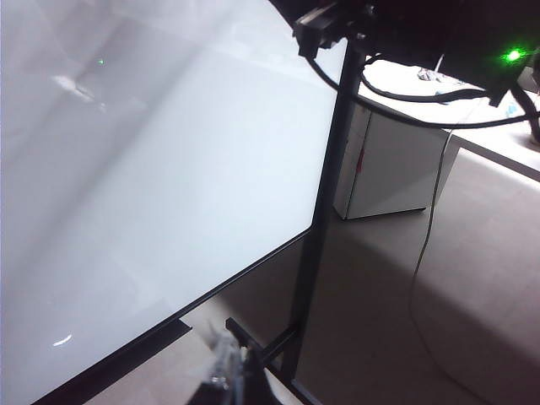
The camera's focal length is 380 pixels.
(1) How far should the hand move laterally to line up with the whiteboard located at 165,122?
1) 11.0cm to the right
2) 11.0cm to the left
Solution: 2
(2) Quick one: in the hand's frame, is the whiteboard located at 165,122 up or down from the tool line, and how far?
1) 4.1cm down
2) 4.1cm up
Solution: 1
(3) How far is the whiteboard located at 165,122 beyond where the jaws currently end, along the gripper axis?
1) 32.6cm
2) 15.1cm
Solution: 1
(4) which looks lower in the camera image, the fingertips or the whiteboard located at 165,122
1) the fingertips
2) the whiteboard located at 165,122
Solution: 1
